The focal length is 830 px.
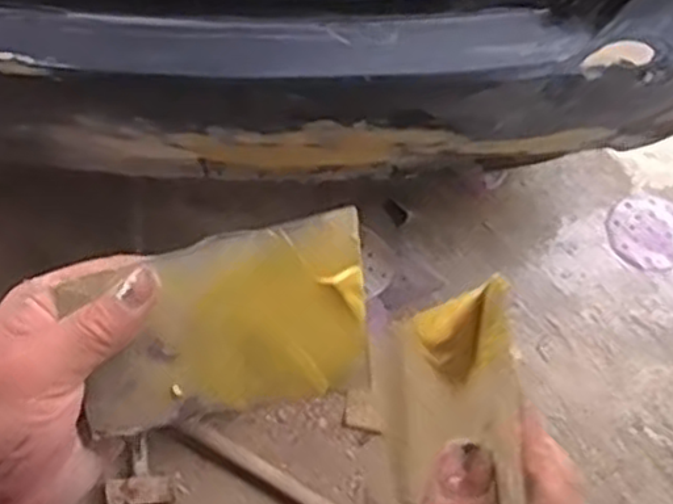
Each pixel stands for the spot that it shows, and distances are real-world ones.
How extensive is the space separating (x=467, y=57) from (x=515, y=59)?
0.055m

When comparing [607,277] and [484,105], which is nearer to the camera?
[484,105]

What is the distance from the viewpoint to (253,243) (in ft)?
1.174

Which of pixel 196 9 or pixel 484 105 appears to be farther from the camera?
pixel 484 105

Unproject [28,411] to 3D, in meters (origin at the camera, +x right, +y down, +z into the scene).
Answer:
(-0.126, 0.066, 0.328)

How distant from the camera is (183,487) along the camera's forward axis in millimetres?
1464

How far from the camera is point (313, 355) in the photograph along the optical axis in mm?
360

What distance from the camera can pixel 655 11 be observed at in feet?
3.272

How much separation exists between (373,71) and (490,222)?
2.333ft

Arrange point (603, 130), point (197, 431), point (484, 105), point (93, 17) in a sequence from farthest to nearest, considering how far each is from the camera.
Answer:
point (197, 431) > point (603, 130) > point (484, 105) > point (93, 17)

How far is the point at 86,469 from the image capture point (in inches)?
14.85

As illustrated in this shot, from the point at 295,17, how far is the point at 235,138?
185 mm

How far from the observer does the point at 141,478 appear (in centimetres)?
140.7

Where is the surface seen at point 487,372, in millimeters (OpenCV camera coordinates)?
(49, 40, 300)

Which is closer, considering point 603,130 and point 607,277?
point 603,130

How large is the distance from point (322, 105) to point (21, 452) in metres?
0.748

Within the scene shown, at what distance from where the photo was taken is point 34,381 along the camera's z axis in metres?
0.328

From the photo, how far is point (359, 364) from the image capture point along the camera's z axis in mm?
361

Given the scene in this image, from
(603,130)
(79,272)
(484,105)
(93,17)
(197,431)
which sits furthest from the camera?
(197,431)

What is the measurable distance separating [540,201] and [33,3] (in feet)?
3.462

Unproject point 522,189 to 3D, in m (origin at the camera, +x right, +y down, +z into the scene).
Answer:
(0.341, -0.122, 1.662)

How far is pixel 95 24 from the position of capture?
3.113ft

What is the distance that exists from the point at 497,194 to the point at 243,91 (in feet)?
2.568
